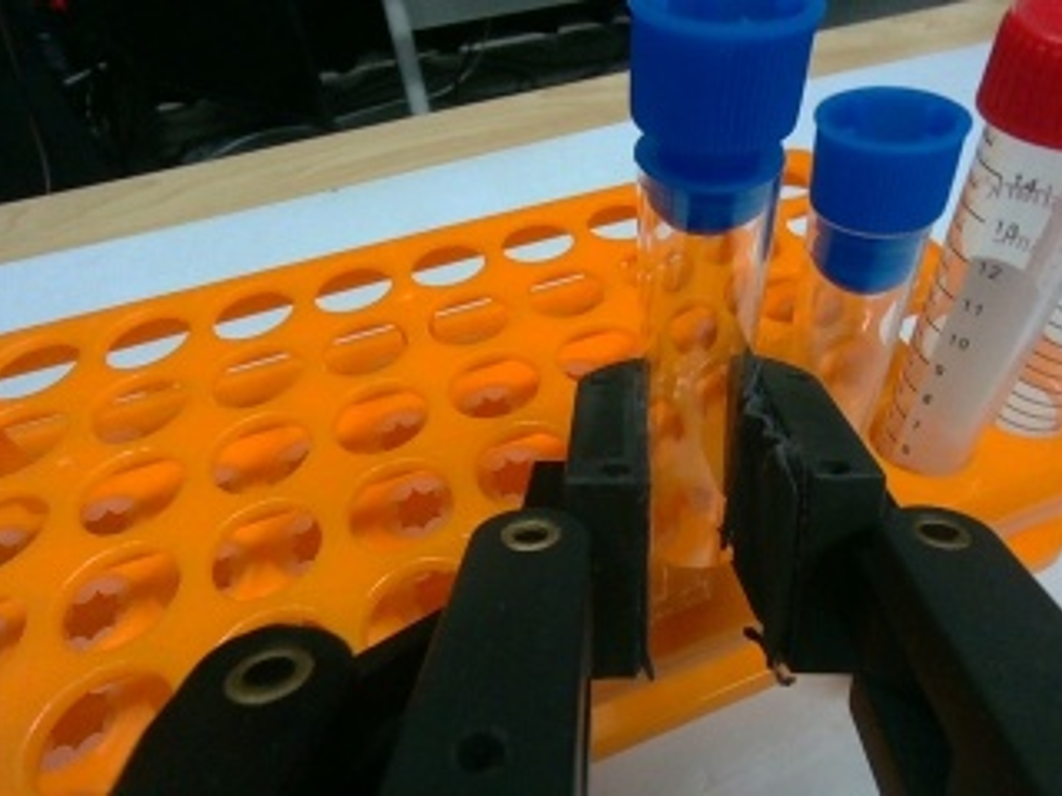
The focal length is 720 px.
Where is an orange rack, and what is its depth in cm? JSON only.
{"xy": [227, 456], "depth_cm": 13.7}
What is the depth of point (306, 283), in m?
0.170
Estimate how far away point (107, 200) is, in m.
0.333
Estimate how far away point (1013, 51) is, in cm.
7.8
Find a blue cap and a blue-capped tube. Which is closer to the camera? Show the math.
Blue cap: at (718, 58), depth ≈ 5.0 cm
Blue-capped tube: at (891, 131), depth ≈ 7.7 cm
Depths: 5.0 < 7.7
Answer: blue cap
